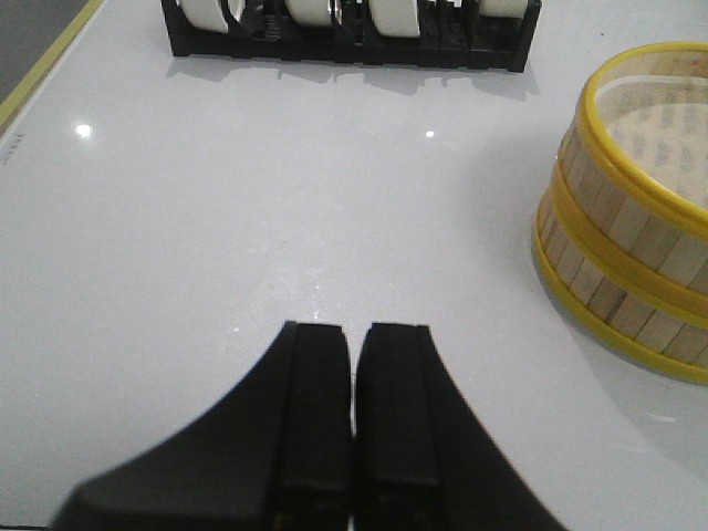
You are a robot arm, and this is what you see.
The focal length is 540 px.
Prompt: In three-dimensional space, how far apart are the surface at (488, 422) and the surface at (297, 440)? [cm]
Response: 29.0

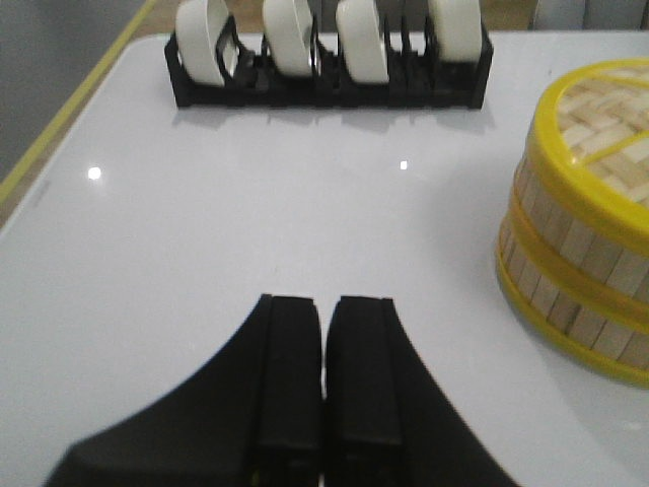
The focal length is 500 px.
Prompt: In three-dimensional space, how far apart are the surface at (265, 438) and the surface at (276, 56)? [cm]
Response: 60.7

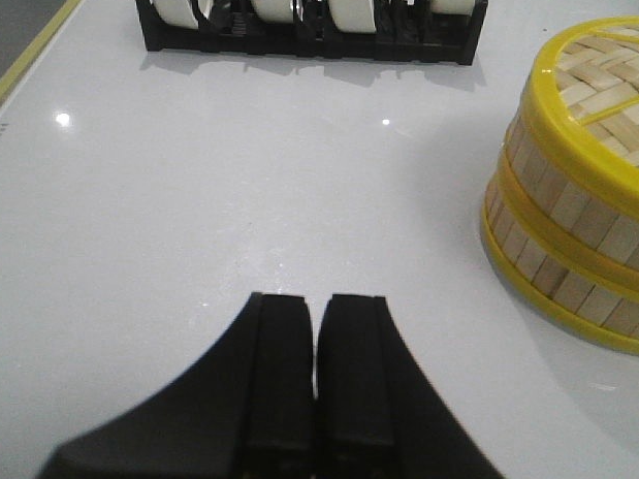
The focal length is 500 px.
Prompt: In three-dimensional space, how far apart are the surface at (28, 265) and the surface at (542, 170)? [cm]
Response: 38.8

